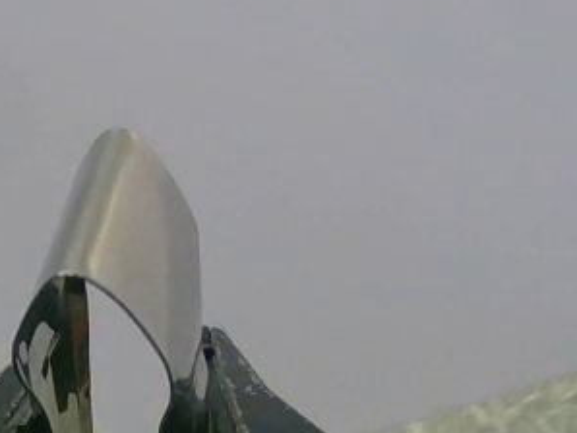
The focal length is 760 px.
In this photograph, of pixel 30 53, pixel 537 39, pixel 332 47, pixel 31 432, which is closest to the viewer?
pixel 31 432

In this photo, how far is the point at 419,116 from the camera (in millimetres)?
555

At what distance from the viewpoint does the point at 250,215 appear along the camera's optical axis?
0.525m

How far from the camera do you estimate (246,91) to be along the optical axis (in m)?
0.479

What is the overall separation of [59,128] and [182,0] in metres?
0.101

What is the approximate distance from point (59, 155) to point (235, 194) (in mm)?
126

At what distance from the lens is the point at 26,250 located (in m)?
0.454

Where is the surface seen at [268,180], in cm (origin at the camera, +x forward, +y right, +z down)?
(51.8, -1.5, -2.4)

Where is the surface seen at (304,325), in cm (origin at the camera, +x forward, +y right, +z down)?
(60.1, 1.2, 8.6)

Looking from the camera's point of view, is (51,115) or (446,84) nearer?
(51,115)

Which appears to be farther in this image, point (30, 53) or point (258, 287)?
point (258, 287)

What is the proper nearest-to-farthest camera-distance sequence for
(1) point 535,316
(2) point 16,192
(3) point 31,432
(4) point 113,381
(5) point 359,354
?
(3) point 31,432 < (2) point 16,192 < (4) point 113,381 < (5) point 359,354 < (1) point 535,316

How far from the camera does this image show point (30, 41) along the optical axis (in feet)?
1.307

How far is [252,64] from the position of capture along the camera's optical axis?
472 mm

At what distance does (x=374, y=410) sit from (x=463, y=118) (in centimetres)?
27.5

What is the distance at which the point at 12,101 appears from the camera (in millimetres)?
409

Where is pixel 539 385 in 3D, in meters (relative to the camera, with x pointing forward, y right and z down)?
(0.792, 0.247, 0.170)

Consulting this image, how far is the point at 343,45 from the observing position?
497 mm

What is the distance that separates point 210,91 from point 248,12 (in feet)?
0.170

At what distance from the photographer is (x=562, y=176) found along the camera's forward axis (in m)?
0.659

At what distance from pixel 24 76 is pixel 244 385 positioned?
13.52 inches

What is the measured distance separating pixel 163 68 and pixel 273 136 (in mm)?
93

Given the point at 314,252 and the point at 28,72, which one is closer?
the point at 28,72
